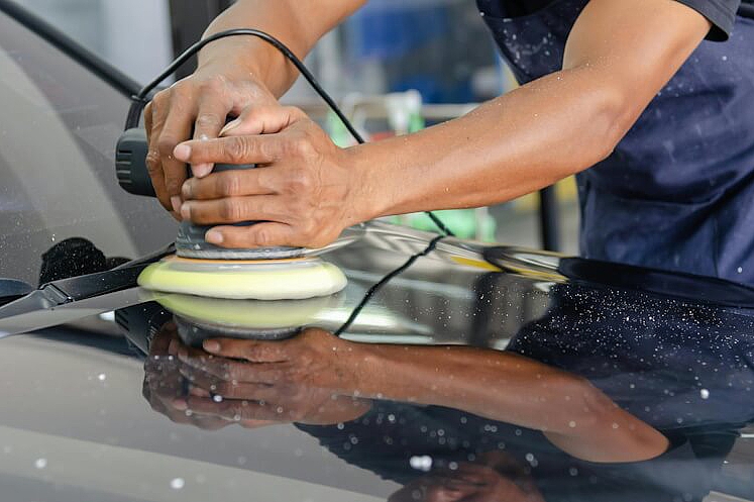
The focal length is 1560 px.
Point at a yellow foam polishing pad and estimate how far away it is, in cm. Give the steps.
Location: (244, 278)
Opposite edges: (139, 276), (345, 280)
Size in the image = √((345 - 139)² + (280 - 276)²) = 206 px
Actual size ≈ 16.5 cm
Distance from the camera = focal length × actual size / size in the image = 1560 × 16.5 / 206 = 125.0 cm
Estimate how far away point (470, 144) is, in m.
1.290
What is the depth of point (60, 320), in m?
1.174
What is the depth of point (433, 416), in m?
1.036
